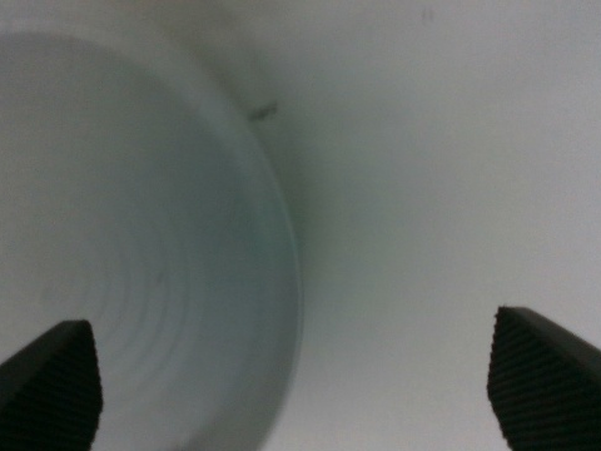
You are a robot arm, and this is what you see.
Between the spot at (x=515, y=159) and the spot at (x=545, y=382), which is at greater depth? I think the spot at (x=515, y=159).
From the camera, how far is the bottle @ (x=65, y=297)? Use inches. The camera can't see the bottle from here.
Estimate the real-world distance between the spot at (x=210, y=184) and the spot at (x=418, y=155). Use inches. Roughly 2.6 in in a straight line.
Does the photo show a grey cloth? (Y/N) N
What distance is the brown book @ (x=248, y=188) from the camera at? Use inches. There isn't a brown book in this view.
